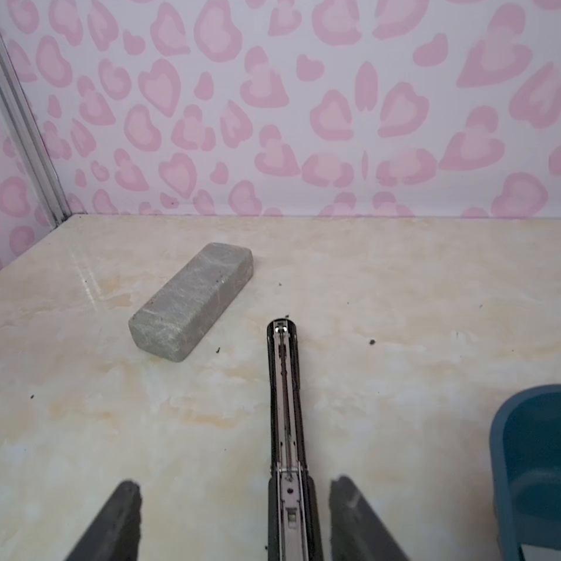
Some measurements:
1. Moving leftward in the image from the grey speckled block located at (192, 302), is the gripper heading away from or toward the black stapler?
away from
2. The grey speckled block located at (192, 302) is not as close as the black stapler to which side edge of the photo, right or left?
right
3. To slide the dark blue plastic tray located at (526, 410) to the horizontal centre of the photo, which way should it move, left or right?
left
